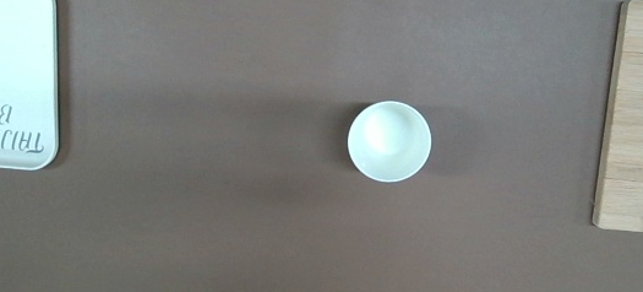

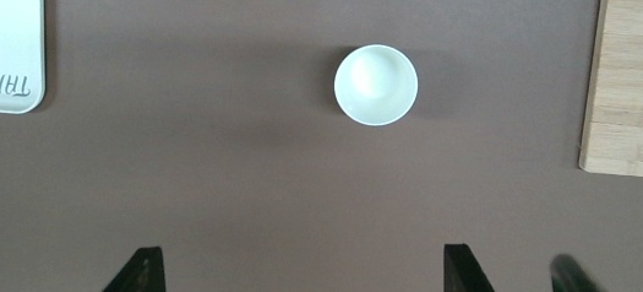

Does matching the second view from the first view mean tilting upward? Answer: No
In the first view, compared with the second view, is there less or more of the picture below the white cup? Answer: Less
